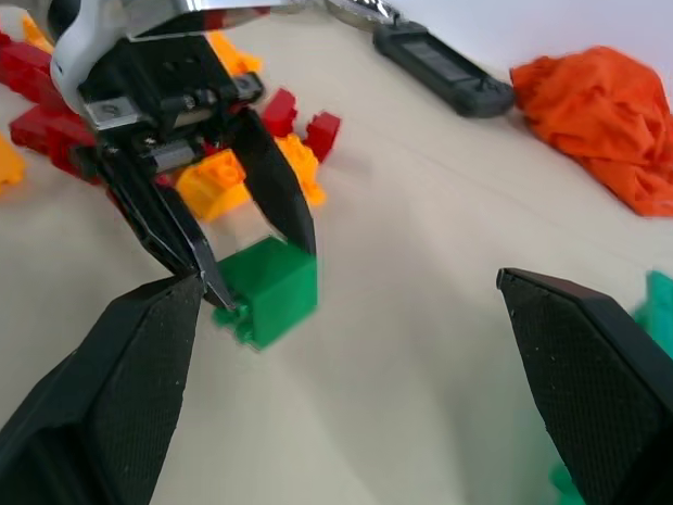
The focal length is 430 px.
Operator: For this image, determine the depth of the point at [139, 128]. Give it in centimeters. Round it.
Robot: ~16 centimeters
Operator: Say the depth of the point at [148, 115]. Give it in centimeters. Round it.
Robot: ~16 centimeters
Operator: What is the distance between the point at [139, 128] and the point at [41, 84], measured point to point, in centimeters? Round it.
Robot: ~18 centimeters
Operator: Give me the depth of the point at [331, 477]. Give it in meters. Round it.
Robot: ~0.19 meters
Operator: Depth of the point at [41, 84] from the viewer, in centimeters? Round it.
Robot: ~27 centimeters
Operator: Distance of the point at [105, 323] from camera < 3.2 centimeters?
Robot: no
